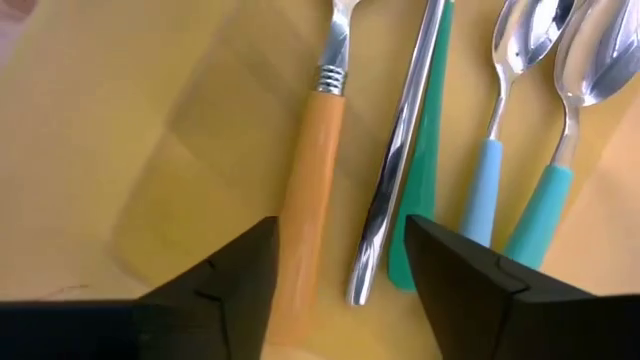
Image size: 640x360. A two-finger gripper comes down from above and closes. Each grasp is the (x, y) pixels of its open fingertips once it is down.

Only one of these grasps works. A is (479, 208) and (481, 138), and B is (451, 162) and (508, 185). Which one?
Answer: B

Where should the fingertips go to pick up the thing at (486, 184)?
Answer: [[435, 269], [515, 93]]

